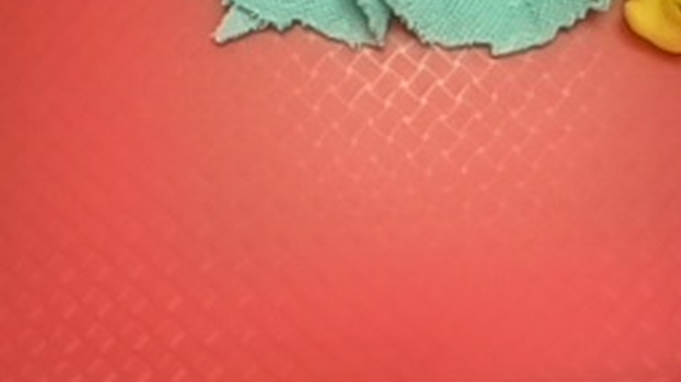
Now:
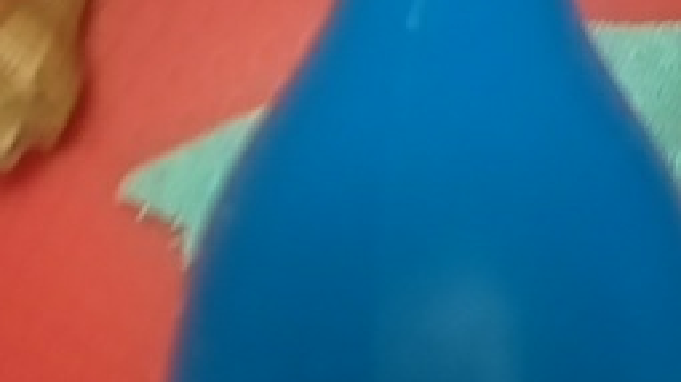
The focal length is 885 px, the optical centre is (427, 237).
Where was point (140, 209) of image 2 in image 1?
out of view
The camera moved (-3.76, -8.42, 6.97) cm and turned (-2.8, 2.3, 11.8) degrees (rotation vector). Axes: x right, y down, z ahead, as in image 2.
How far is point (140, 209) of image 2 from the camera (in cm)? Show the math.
In image 1: out of view, so can't triangulate
Estimated depth ≈ 22.1 cm
